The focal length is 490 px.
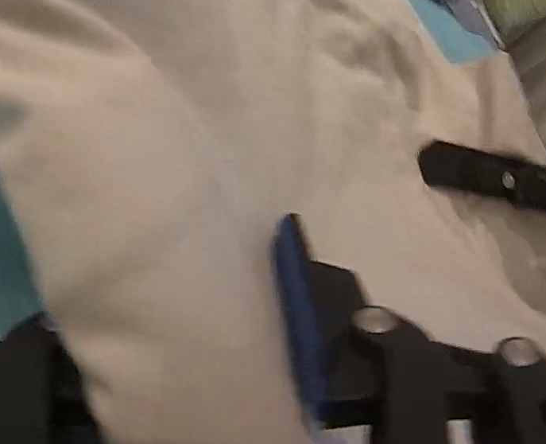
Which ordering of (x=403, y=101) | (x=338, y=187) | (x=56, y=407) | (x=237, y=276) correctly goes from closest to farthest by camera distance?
(x=56, y=407)
(x=237, y=276)
(x=338, y=187)
(x=403, y=101)

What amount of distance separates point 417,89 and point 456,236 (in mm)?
65

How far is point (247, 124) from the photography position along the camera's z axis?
0.411ft

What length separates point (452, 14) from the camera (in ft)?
1.132

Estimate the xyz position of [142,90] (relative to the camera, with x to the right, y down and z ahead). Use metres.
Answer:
(-0.026, -0.026, 0.092)

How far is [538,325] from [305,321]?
141mm

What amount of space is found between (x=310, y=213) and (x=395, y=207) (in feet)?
0.140

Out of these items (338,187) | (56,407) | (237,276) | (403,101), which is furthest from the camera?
(403,101)

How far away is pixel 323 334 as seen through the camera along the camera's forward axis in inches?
3.57

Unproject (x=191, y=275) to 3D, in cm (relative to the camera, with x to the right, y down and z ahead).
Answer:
(-1.4, 1.0, 8.6)

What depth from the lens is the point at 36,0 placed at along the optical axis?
0.082m

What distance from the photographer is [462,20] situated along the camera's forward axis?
1.242 feet

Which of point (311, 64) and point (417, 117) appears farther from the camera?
point (417, 117)

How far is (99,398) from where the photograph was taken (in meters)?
0.077

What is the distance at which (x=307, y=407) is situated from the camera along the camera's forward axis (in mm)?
85

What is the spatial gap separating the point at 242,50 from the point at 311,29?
0.041 m

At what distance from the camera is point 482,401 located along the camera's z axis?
3.13 inches

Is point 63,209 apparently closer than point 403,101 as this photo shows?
Yes

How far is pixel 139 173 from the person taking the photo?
0.086m

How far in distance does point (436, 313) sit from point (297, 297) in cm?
7.5

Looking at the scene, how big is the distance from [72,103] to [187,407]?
58mm

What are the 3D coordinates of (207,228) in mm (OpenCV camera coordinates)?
(-12, 1, 92)

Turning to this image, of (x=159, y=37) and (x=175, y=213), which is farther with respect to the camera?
(x=159, y=37)
